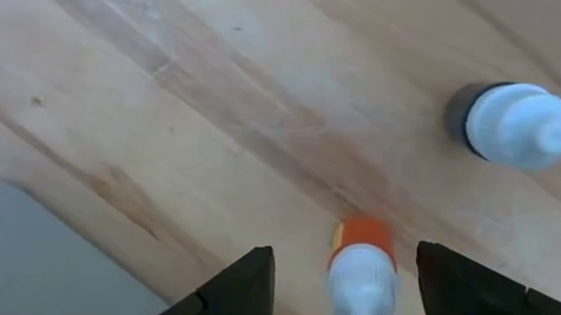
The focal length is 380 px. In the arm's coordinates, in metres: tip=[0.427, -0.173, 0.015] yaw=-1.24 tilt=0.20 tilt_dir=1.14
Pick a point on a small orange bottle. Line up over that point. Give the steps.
Small orange bottle: at (361, 264)
Where the gripper would land: (343, 253)
Offset right in the image ≈ 0.005 m
Offset up in the image ≈ 0.007 m (as if seen from straight overhead; perspective puts the point's pixel below the landing spot)
Image right, in the arm's axes = (cos(yaw), sin(yaw)) = (cos(-1.24), sin(-1.24)) = (0.325, -0.946)
Image up, in the arm's axes = (-sin(yaw), cos(yaw)) = (0.946, 0.325)
Move = offset right × image right + offset up × image up = 0.005 × (0.325, -0.946) + 0.007 × (0.946, 0.325) = (0.008, -0.002) m
New position = tip + move = (0.427, -0.173) + (0.008, -0.002) = (0.435, -0.175) m
Distance to move = √(0.008² + (-0.002)²) = 0.008 m
Lined up before moving (within 0.02 m)? 0.008 < 0.02, so yes
